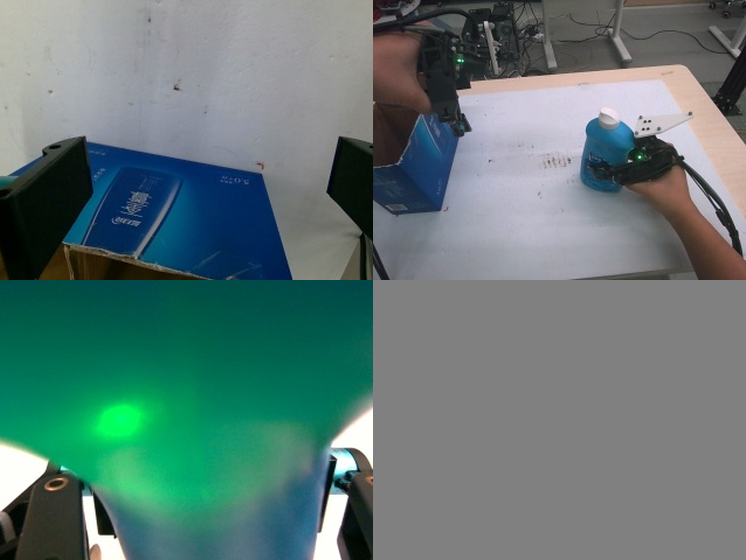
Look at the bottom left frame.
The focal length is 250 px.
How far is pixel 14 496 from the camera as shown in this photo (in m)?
0.179

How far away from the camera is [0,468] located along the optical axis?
202mm

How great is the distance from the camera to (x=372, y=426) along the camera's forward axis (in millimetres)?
186

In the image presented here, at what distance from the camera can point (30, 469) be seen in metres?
0.197

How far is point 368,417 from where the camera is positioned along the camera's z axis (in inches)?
7.55

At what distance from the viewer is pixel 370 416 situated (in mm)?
192

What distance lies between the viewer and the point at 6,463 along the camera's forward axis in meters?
0.205
